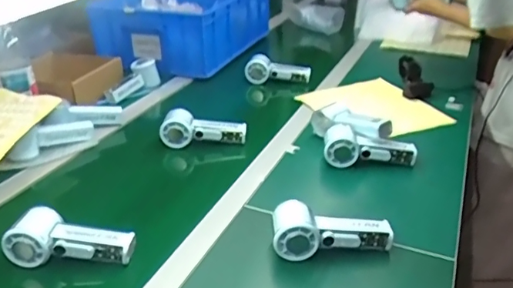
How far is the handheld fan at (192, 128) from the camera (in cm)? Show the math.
Endpoints: (159, 128), (247, 128)
Physical span ≈ 16.0 cm
Span in the image = 247 - 159 = 88 px
Focal length ≈ 490 px
Depth = focal length * physical span / span in the image = 490 * 16.0 / 88 = 89.1 cm
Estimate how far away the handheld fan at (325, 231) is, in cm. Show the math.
Endpoints: (273, 229), (392, 229)
Physical span ≈ 15.0 cm
Span in the image = 392 - 273 = 119 px
Depth = focal length * physical span / span in the image = 490 * 15.0 / 119 = 61.8 cm
